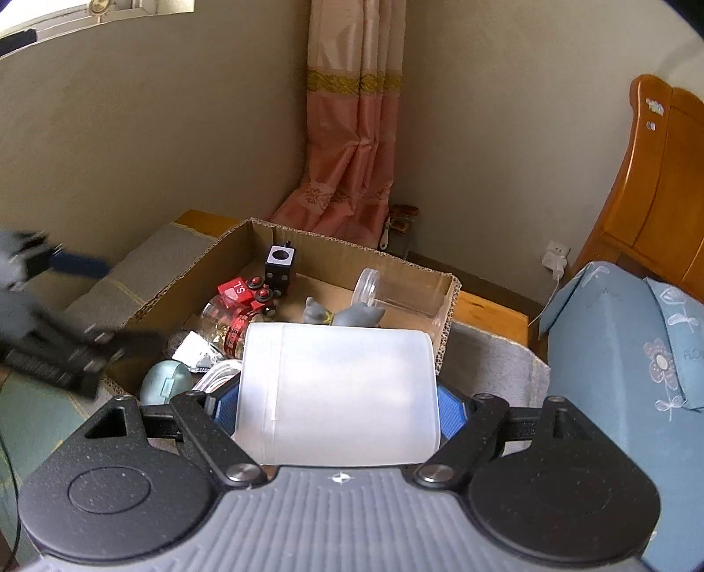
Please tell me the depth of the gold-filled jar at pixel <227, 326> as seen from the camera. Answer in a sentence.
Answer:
Relative to the camera, the gold-filled jar at pixel <227, 326> sits at a depth of 29.5cm.
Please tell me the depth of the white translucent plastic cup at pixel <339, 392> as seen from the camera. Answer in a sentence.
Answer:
Relative to the camera, the white translucent plastic cup at pixel <339, 392> sits at a depth of 11.6cm.
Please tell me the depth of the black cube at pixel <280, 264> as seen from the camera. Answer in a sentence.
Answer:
Relative to the camera, the black cube at pixel <280, 264> sits at a depth of 32.5cm.
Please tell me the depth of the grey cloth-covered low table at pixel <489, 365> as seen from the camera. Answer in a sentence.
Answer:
Relative to the camera, the grey cloth-covered low table at pixel <489, 365> sits at a depth of 33.2cm.
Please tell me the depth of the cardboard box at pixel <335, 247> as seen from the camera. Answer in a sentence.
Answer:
Relative to the camera, the cardboard box at pixel <335, 247> sits at a depth of 35.2cm.
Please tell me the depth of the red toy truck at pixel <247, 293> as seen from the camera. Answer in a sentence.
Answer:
Relative to the camera, the red toy truck at pixel <247, 293> sits at a depth of 32.2cm.
